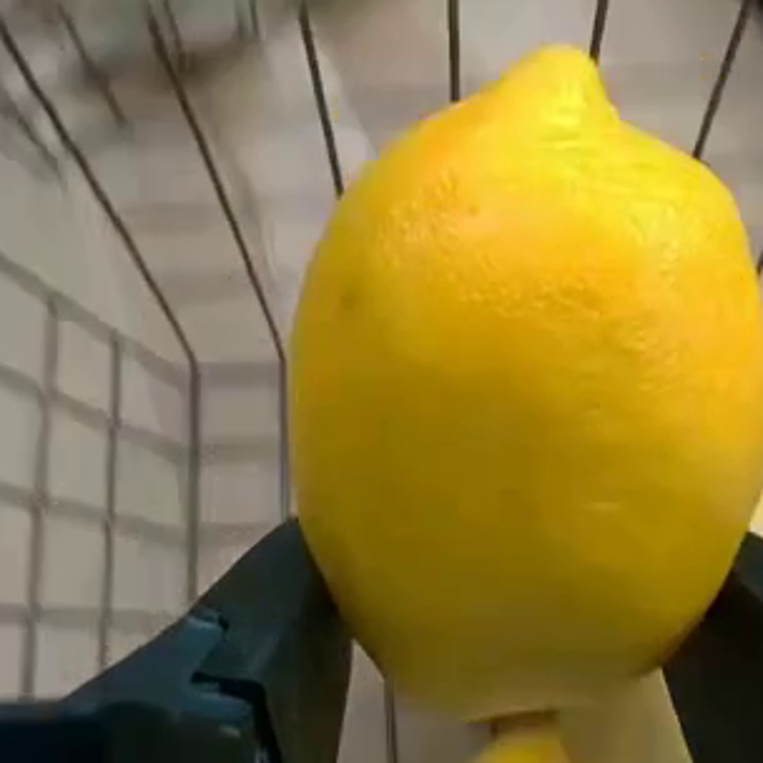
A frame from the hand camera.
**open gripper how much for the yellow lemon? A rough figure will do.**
5 cm.

